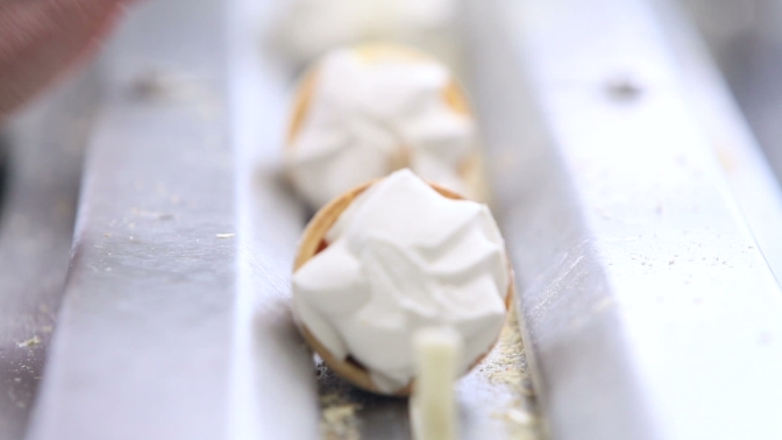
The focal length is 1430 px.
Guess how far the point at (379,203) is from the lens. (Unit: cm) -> 34
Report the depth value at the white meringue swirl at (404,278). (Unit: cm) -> 33
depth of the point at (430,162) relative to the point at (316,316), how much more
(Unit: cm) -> 9
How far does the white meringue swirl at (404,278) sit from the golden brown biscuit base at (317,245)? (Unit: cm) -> 3
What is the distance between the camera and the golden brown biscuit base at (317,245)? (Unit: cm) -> 35
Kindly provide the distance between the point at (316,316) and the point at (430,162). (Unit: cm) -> 10
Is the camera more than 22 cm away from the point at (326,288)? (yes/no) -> yes
